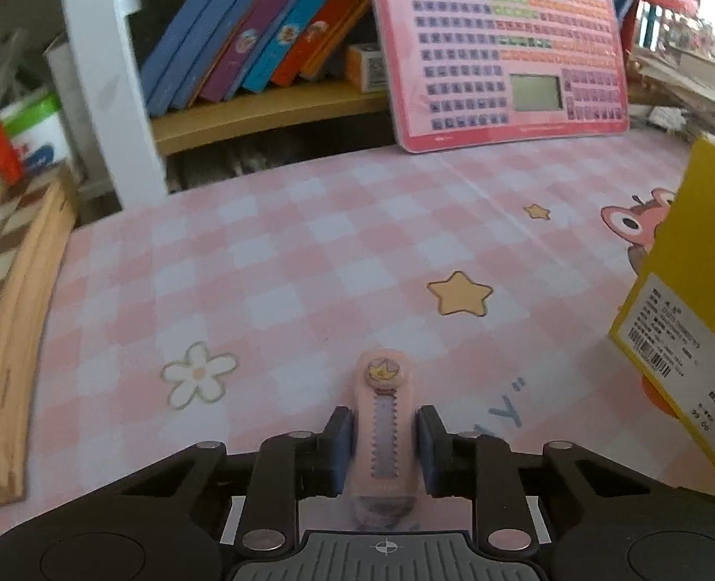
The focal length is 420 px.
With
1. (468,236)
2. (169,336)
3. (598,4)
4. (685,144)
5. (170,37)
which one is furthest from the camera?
(685,144)

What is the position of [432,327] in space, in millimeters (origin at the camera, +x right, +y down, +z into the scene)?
(37, 18, 203)

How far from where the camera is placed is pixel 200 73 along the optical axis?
332mm

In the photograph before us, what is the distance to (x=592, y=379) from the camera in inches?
6.88

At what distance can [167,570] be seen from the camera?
4.8 cm

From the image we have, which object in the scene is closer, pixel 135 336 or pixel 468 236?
pixel 135 336

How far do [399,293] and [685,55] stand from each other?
0.608 meters

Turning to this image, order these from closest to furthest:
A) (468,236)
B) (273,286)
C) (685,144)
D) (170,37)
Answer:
(273,286) → (468,236) → (170,37) → (685,144)

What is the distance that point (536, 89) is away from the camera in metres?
0.354

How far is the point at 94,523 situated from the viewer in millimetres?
55

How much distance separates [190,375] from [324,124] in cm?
29.1

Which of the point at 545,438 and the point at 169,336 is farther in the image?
the point at 169,336

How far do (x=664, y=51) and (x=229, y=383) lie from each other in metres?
0.727

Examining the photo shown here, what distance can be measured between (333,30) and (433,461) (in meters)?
0.382

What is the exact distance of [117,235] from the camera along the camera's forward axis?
0.277 meters

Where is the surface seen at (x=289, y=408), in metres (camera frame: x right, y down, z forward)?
(-0.030, 0.050, 0.173)

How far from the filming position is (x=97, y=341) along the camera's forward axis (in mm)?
204

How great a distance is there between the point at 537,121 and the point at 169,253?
0.349 m

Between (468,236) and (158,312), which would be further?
(468,236)

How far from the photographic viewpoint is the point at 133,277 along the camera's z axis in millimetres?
241

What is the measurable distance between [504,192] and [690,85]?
35.8 cm

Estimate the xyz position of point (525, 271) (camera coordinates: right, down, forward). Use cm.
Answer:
(9.7, -1.2, 23.1)

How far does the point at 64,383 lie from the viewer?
0.183m
